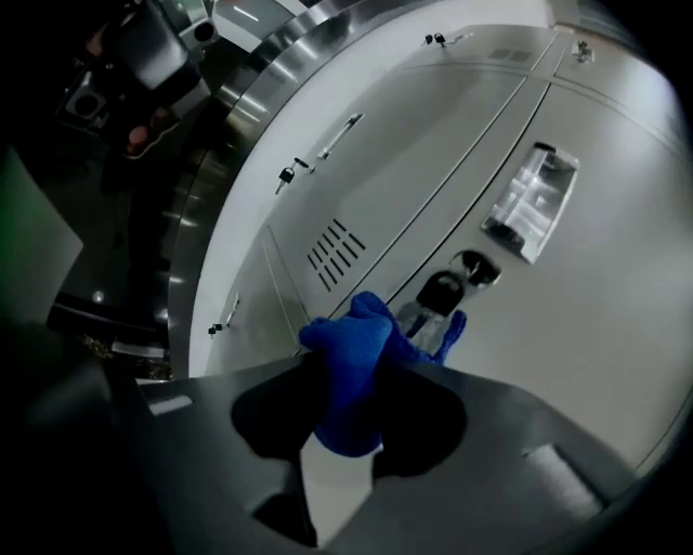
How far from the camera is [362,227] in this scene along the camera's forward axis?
159 millimetres

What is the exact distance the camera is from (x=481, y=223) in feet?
0.302

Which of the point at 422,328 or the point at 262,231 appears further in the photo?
the point at 262,231

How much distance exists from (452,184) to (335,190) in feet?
0.469

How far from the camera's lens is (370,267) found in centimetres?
14.2

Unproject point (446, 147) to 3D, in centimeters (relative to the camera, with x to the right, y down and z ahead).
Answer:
(9.3, -11.9, 11.8)

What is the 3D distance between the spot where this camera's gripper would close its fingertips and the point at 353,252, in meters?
0.091

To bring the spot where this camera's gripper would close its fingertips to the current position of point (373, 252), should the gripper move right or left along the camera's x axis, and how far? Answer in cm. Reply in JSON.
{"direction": "right", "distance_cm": 2.9}

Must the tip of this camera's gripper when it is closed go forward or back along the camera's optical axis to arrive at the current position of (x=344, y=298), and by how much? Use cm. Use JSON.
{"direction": "forward", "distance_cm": 4.5}

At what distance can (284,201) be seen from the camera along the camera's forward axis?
302mm

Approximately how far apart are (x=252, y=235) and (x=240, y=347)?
256 millimetres

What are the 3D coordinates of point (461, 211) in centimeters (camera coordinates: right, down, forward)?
(8.4, -4.6, 10.2)

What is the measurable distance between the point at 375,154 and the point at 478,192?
132 mm

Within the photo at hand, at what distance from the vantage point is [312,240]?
0.676 feet

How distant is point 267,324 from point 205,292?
1.029ft

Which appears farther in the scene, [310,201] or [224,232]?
[224,232]

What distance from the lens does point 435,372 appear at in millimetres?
63

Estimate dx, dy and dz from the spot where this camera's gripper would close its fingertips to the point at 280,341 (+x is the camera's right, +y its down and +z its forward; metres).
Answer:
(-0.083, 0.039, 0.094)

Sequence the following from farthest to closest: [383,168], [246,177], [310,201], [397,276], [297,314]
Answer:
[246,177], [310,201], [297,314], [383,168], [397,276]

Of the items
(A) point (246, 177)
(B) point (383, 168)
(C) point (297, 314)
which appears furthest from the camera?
(A) point (246, 177)

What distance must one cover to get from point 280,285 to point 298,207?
0.430 ft

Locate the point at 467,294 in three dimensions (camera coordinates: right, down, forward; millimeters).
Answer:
(75, 13, 89)

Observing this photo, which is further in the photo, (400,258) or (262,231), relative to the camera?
(262,231)

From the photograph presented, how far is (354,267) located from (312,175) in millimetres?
206

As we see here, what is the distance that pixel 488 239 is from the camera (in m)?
0.088

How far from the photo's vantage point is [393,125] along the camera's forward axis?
167mm

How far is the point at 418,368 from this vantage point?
0.068m
